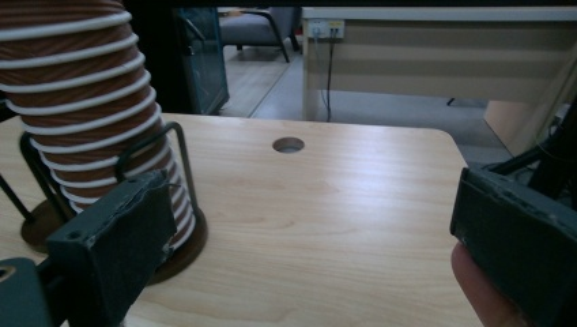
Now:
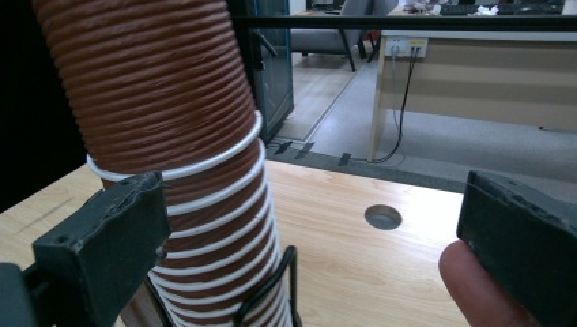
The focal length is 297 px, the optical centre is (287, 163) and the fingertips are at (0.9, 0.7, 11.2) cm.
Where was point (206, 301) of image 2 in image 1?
[83, 148]
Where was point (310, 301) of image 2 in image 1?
[217, 207]
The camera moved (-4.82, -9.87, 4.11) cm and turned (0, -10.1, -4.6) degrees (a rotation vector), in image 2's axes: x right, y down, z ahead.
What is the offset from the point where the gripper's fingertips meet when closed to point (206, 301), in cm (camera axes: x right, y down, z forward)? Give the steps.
In image 1: (83, 148)
Lens distortion: small
Without the rotation = (83, 148) rotated by (0, 10.1, 4.6) degrees = (154, 137)
Shift in y = 137 - 301 = -164 px
Pixels from centre = 137 - 163 = -26 px
Depth = (focal length * move down - pixels from centre * move ahead) / shift = (297 * (-9.87) - (-26) * 4.11) / (-164) = (-2931.39 - (-106.86)) / (-164) = -2824.53 / (-164) = 17.2 cm
Right of the camera ≈ -4.8 cm
Down from the camera ≈ 8.1 cm
From the fingertips = (right, down, depth) - fingertips = (-4.8, 8.1, 17.2) - (0.9, 0.7, 11.2) = (-5.7, 7.4, 6.0) cm
Would the fingertips close on that exact spot? no
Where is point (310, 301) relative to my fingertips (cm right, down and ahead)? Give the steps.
In image 1: (217, 207)
Lens distortion: small
Without the rotation = (217, 207) rotated by (0, 10.1, 4.6) degrees = (267, 202)
Shift in y = 202 - 301 = -99 px
Pixels from centre = 202 - 163 = 39 px
Depth = (focal length * move down - pixels from centre * move ahead) / shift = (297 * (-9.87) - 39 * 4.11) / (-99) = (-2931.39 - 160.29) / (-99) = -3091.68 / (-99) = 31.2 cm
Right of the camera ≈ 2.5 cm
Down from the camera ≈ 14.7 cm
From the fingertips = (right, down, depth) - fingertips = (2.5, 14.7, 31.2) - (0.9, 0.7, 11.2) = (1.6, 14.0, 20.0) cm
Would the fingertips close on that exact spot? no
